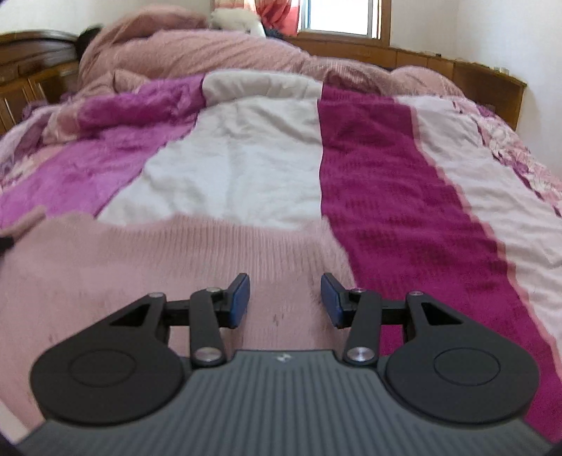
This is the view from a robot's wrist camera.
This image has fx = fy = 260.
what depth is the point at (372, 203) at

272mm

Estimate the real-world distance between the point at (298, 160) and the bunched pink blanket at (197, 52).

825mm

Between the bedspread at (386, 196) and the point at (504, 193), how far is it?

196mm

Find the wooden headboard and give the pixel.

(456, 70)

